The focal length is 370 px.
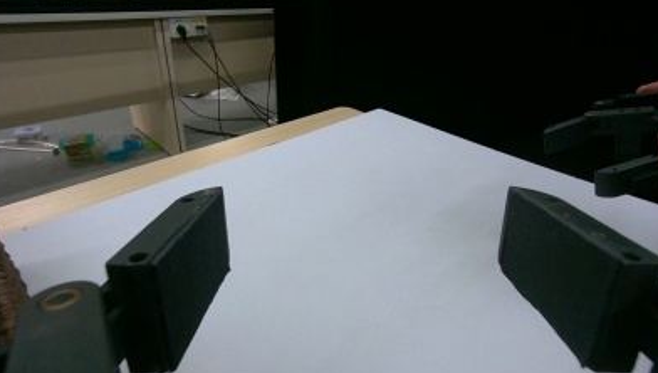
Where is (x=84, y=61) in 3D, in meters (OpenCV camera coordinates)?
(-0.929, -0.477, 1.387)

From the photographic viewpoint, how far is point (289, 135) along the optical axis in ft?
2.152

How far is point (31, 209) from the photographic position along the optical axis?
43.8cm

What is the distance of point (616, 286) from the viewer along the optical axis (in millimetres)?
65

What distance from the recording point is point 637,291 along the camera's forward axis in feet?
0.211

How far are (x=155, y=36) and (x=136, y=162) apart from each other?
0.620 metres

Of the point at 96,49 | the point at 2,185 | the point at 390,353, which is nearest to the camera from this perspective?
the point at 390,353

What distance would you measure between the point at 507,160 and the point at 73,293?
1.996 ft

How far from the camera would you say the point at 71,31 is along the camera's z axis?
4.327 feet

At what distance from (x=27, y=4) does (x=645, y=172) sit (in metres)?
1.218

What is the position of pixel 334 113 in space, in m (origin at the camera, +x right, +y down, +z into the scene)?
(0.013, -0.152, 0.757)

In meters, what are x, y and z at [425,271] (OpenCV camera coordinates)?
(0.095, 0.083, 0.357)

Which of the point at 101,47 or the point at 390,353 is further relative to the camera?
the point at 101,47

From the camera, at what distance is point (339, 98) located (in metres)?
1.490

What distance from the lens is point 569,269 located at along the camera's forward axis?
0.248 feet

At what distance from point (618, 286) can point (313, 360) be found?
244mm

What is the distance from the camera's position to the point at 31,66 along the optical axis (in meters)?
1.286

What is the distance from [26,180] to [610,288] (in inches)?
81.17

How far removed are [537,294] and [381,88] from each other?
129.3 centimetres

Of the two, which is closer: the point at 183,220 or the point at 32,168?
the point at 183,220

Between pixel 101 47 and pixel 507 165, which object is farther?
pixel 101 47

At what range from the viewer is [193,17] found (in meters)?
1.557

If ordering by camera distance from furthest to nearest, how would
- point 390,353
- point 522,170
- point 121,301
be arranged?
point 522,170, point 390,353, point 121,301
